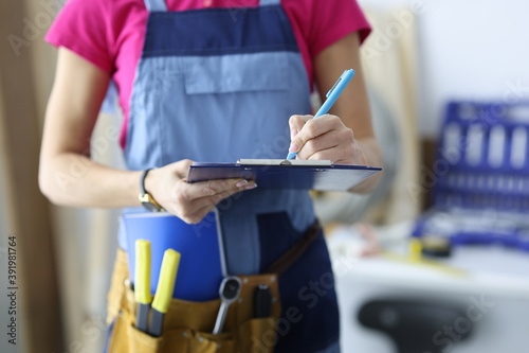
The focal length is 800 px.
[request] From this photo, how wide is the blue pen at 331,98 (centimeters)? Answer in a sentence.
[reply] The real-world width of the blue pen at 331,98 is close to 1.3 cm.
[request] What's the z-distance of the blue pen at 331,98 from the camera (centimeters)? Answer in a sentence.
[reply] From where the picture was taken, the blue pen at 331,98 is about 94.8 cm away.
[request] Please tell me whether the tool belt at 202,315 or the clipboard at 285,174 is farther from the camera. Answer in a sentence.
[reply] When the tool belt at 202,315 and the clipboard at 285,174 are compared by camera distance, the farther is the tool belt.
